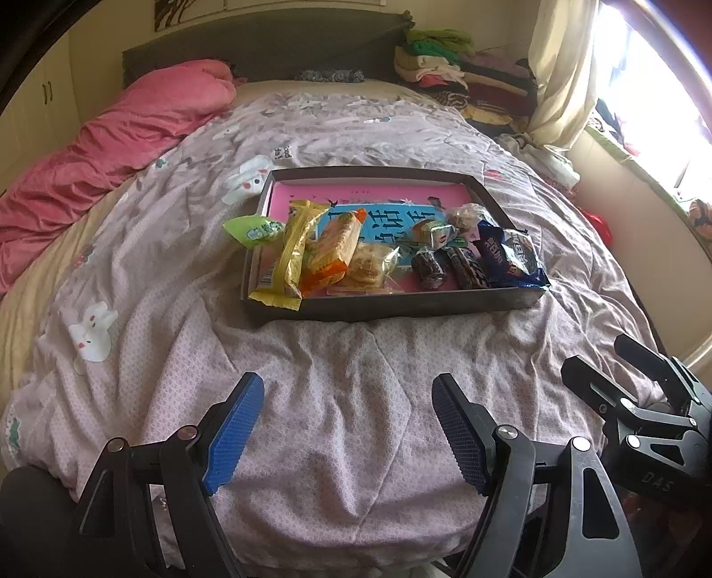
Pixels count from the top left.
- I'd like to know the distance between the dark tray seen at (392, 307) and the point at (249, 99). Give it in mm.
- Roughly 984 millimetres
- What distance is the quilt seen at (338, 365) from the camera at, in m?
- Roughly 0.207 metres
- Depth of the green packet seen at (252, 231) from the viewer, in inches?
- Roughly 9.4 inches
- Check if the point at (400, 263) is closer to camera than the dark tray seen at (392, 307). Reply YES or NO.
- NO
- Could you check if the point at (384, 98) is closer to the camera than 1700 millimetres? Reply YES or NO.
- YES
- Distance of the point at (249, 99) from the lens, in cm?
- Roughly 73.7 centimetres
